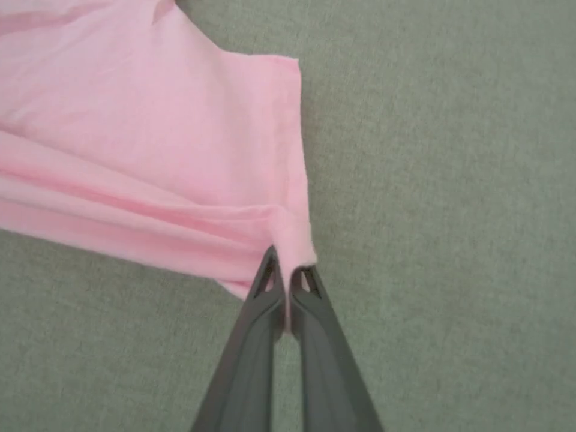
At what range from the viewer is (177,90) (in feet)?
0.50

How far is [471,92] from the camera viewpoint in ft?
0.61

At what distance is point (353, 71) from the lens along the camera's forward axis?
0.18m

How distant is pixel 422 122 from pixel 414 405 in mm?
155

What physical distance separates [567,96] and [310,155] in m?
0.19

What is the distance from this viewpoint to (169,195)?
0.14m

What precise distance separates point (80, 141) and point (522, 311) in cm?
24.9

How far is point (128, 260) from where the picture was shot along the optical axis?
0.458ft

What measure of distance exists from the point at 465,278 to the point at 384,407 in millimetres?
80

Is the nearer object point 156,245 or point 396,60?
point 156,245

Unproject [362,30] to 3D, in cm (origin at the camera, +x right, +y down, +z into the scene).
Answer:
(4.7, -11.9, 18.8)

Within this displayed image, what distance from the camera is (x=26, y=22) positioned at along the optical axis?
0.15 meters

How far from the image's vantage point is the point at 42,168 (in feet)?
0.44

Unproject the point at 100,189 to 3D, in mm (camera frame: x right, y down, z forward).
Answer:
(-86, -12, 134)

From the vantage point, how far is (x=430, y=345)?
0.499 feet

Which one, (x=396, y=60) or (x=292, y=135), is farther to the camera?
(x=396, y=60)

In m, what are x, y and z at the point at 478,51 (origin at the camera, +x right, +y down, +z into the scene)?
(0.129, -0.111, 0.195)

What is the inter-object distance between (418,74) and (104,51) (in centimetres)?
18.3

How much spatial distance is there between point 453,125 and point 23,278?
25.1cm

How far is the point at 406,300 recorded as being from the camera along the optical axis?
0.507ft
